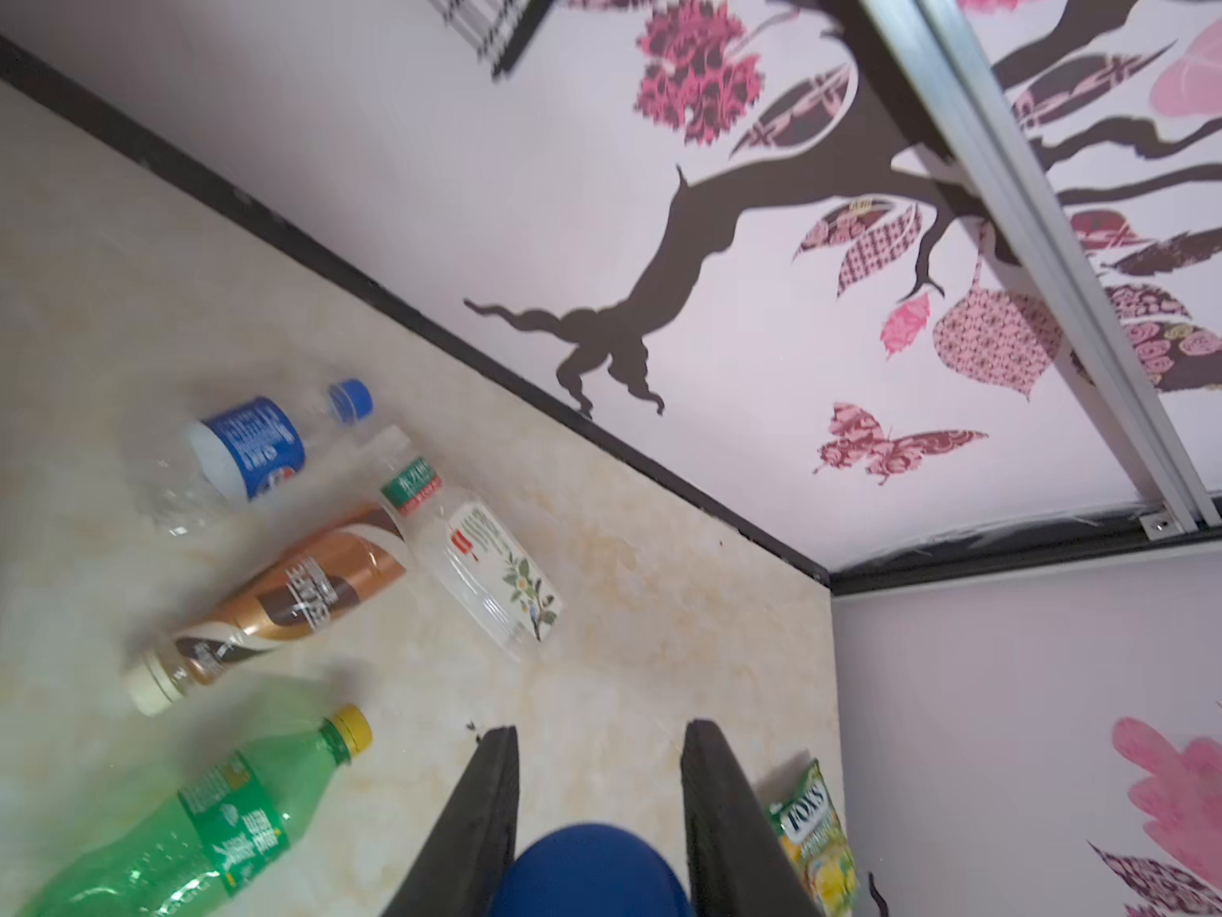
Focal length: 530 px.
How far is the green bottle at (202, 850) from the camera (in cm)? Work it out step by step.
Actual span ≈ 5.6 cm
Endpoints: (168, 801), (233, 895)
Span in pixels = √((233 - 168)² + (895 - 801)²) = 114 px
Depth = focal length · actual span / span in pixels = 530 · 5.6 / 114 = 26.0 cm
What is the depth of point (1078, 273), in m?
0.37
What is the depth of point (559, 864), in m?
0.07
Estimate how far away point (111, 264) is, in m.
0.37
